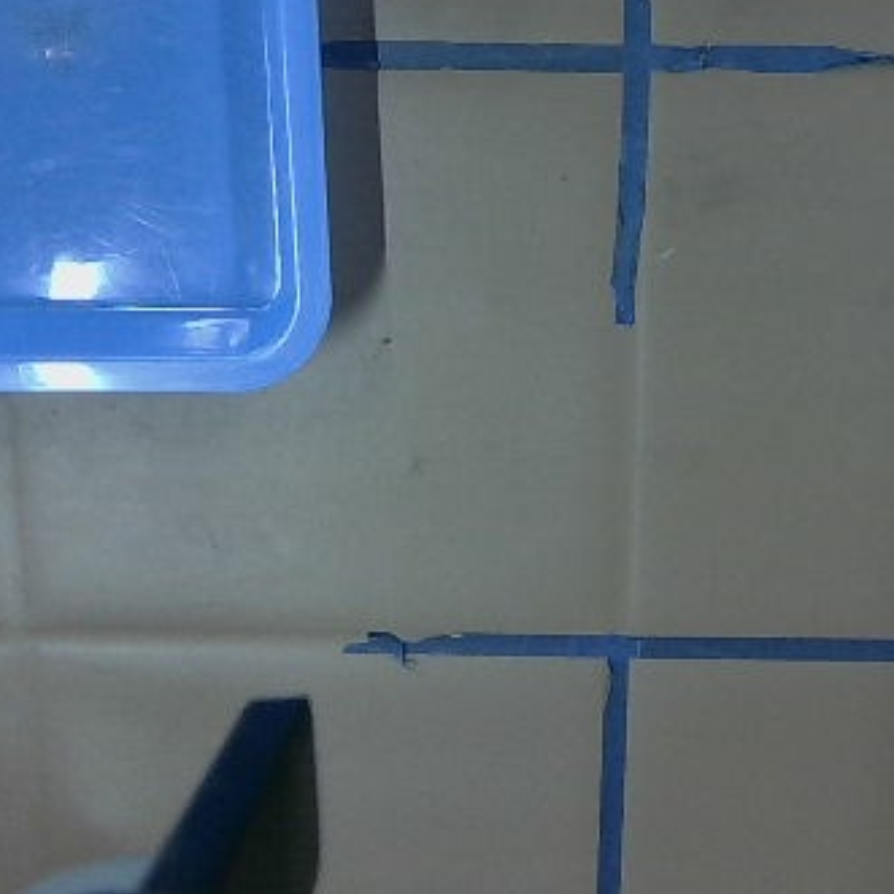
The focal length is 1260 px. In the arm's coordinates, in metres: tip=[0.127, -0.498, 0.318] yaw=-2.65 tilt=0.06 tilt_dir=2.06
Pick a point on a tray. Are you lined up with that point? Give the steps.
Tray: at (28, 28)
Going straight down, the gripper lands at: (629, 273)
Error right in the image: about -0.220 m
Error up in the image: about 0.098 m
Image right, in the arm's axes = (cos(yaw), sin(yaw)) = (cos(-2.65), sin(-2.65)) = (-0.882, -0.472)
Image up, in the arm's axes = (-sin(yaw), cos(yaw)) = (0.472, -0.882)
Move = error right * image right + error up * image up = -0.220 * (-0.882, -0.472) + 0.098 * (0.472, -0.882) = (0.240, 0.017) m
Target = tip + move = (0.127, -0.498) + (0.240, 0.017) = (0.367, -0.481) m
Distance to move = sqrt(0.240^2 + 0.017^2) = 0.241 m
Lined up (within 0.02 m)? 0.241 >= 0.02, so no
